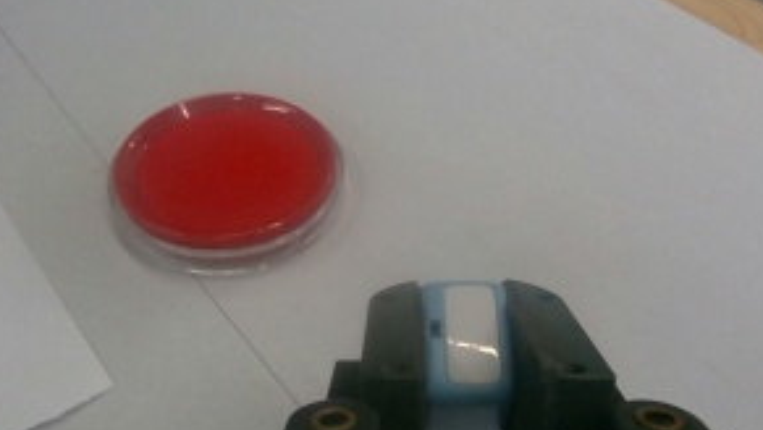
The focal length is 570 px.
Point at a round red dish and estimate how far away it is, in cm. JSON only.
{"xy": [229, 161], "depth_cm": 20.1}
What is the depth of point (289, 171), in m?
0.200
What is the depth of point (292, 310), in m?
0.183
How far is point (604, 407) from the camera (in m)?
0.074
